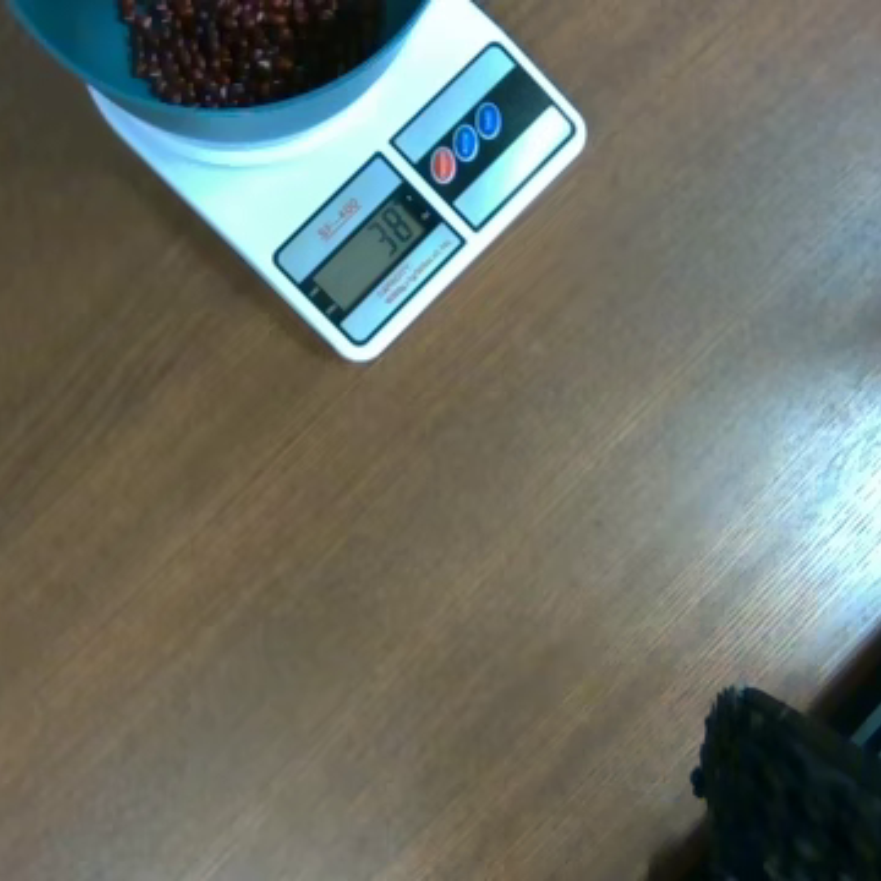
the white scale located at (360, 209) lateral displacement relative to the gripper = 0.5 cm right
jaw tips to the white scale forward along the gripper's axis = 28.7 cm
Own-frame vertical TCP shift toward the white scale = up
